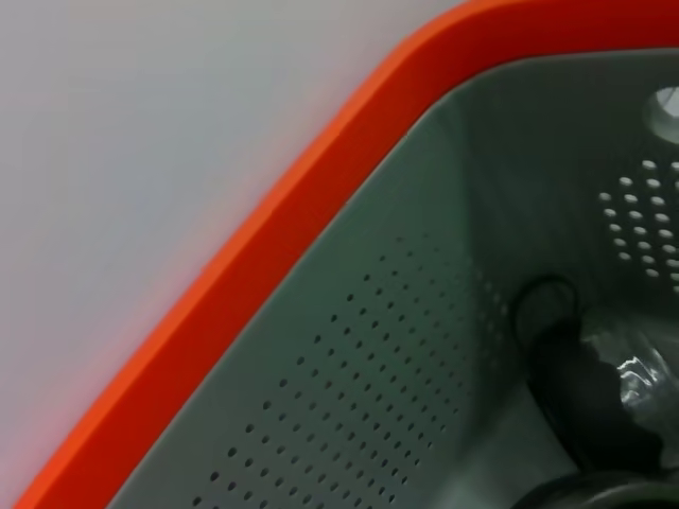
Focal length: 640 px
distance the point at x=220, y=36 to the point at x=241, y=420 (cm) ... 13.0
additional distance the point at x=336, y=490 beyond the point at x=156, y=83 (cm) ... 8.6
depth at the point at x=220, y=36 (cm) ... 20.0
distance from camera to the point at x=241, y=420 (cm) ... 23.2
range to the point at x=474, y=174 (cm) ... 26.1
distance from camera to the point at x=271, y=320 (cm) ... 22.7
distance camera to the point at x=66, y=59 (cm) ... 17.3
